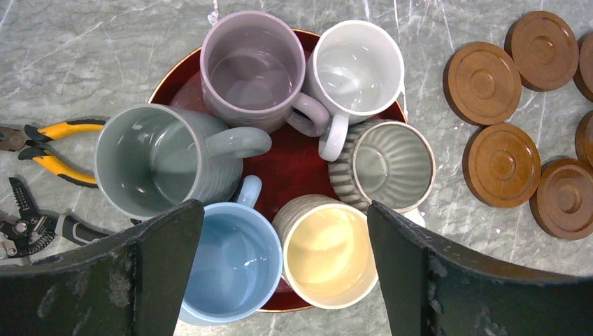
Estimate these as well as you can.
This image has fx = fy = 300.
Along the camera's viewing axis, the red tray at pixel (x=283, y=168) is 13 in out.
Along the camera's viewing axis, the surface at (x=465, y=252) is 3 in out.
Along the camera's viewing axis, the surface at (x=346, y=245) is 13 in out.
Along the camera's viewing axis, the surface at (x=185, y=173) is 12 in out.
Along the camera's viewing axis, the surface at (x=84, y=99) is 12 in out.
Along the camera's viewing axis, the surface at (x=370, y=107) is 12 in out.
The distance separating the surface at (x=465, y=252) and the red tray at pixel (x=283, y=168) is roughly 10 in.
